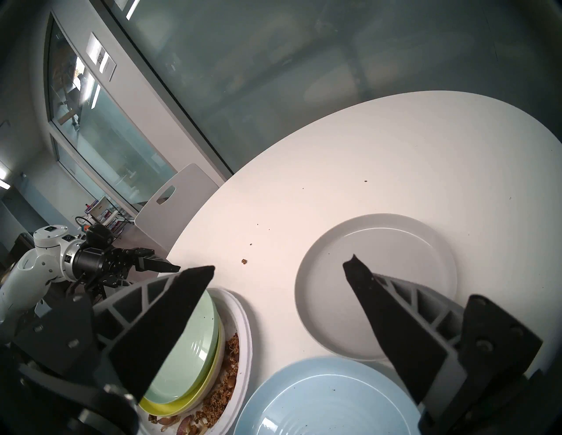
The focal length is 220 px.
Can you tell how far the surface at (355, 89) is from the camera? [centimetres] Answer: That's 72.6 centimetres.
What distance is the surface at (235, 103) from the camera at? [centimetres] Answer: It's 99.5 centimetres away.
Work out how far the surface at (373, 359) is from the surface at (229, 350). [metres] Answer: Around 0.182 metres, point to point.
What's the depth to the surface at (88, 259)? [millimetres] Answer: About 308 millimetres from the camera.
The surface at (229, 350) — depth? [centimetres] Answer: The camera is 26.6 centimetres from the surface at (229, 350).
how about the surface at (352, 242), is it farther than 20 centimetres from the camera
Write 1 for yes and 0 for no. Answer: 1
